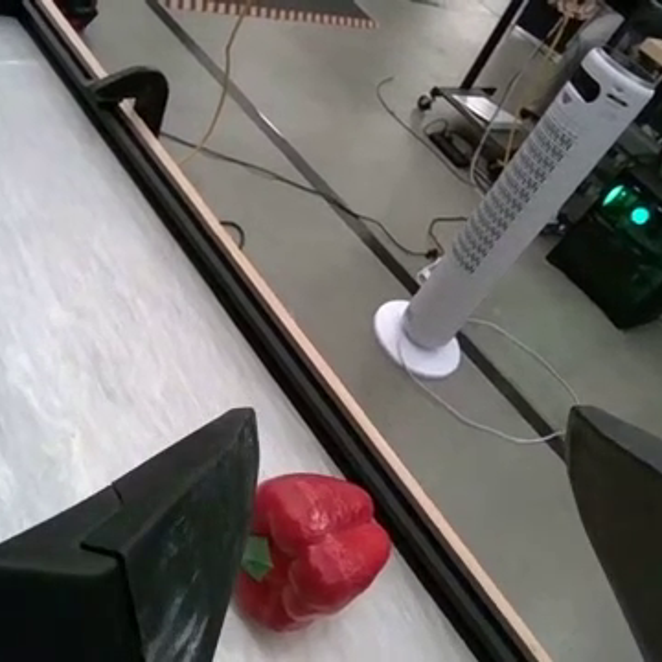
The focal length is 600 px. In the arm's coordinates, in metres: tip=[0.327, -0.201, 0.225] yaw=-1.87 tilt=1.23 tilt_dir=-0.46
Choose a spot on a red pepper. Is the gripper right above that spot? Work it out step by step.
Red pepper: at (309, 548)
Where the gripper would land: below the image
Offset right in the image ≈ 0.042 m
Offset up in the image ≈ 0.071 m
Image right, in the arm's axes = (cos(yaw), sin(yaw)) = (cos(-1.87), sin(-1.87)) = (-0.295, -0.956)
Image up, in the arm's axes = (-sin(yaw), cos(yaw)) = (0.956, -0.295)
Move = offset right × image right + offset up × image up = 0.042 × (-0.295, -0.956) + 0.071 × (0.956, -0.295) = (0.055, -0.061) m
New position = tip + move = (0.327, -0.201) + (0.055, -0.061) = (0.382, -0.262) m
Length of the move = √(0.055² + (-0.061)²) = 0.082 m
Lined up (within 0.02 m)? 0.082 ≥ 0.02, so no
